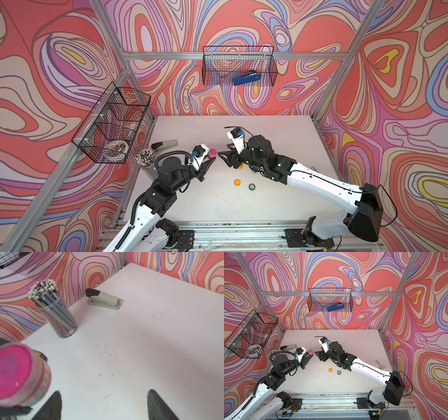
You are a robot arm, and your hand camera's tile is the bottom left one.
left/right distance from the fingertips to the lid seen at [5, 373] 2.2 inches left
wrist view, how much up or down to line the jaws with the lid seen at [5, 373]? 1.1 inches up
